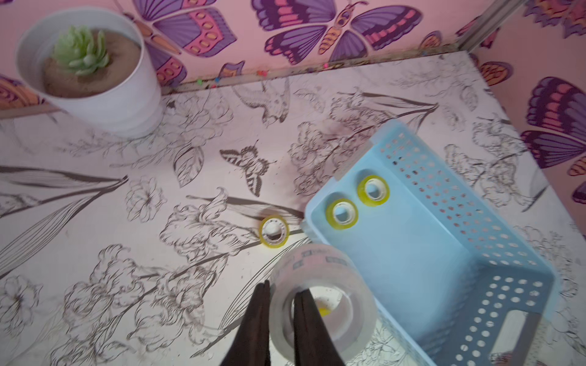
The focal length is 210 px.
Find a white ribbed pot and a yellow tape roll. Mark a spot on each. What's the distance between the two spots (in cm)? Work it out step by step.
White ribbed pot: pixel (125, 111), depth ≈ 25.2 cm
Yellow tape roll: pixel (373, 187), depth ≈ 35.6 cm
Offset in the image plane ≈ 36.1 cm
Depth offset = 35.6 - 25.2 = 10.4 cm
Total distance = sqrt(offset in the image plane^2 + depth offset^2) = sqrt(36.1^2 + 10.4^2) = 37.6 cm
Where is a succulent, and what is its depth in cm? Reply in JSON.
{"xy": [80, 55], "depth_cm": 22.9}
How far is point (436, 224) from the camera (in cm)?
34.9
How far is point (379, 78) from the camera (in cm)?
43.5
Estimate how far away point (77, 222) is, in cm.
28.3
